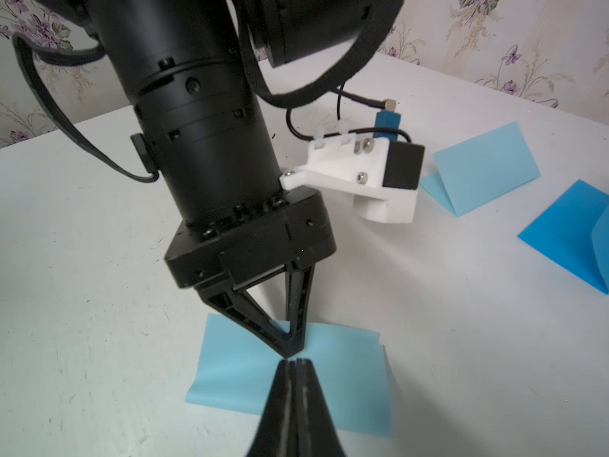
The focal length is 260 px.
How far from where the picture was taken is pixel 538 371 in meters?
0.175

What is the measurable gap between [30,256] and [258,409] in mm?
264

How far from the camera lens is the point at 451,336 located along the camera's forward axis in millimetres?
188

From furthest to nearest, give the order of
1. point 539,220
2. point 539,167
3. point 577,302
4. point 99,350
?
point 539,167, point 539,220, point 577,302, point 99,350

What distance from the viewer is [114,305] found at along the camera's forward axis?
20.4 centimetres

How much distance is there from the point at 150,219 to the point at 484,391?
0.310 m

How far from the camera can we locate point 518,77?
0.424 metres

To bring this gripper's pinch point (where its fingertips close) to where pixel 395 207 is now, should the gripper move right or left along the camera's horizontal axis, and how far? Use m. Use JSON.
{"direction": "right", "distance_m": 0.058}

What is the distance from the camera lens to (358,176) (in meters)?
0.150

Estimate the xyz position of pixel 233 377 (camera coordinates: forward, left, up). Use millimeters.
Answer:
(169, 48, -92)

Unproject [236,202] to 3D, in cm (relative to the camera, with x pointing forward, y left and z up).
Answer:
(11.0, 3.0, 1.0)

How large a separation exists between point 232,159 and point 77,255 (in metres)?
0.234

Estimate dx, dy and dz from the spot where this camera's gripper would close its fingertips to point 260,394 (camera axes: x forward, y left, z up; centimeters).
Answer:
(6.8, 2.3, -4.9)

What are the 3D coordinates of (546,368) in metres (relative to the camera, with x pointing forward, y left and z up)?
(0.176, -0.156, -0.085)

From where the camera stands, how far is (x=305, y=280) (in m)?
0.149

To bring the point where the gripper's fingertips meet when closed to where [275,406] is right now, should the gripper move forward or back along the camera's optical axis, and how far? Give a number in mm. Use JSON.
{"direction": "back", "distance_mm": 24}

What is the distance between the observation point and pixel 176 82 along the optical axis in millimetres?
95

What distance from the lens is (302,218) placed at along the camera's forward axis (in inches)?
4.08

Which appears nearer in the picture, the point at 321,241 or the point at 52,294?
the point at 321,241

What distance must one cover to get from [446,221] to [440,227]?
0.037 ft

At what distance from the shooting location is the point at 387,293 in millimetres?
209

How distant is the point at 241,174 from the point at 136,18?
0.205 ft

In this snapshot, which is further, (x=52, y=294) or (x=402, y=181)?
(x=52, y=294)

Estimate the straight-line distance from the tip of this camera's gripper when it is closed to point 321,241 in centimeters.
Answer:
4.9

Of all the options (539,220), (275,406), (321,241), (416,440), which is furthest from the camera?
(539,220)

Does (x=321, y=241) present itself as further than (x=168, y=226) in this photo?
No

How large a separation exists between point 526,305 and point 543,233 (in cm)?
8.0
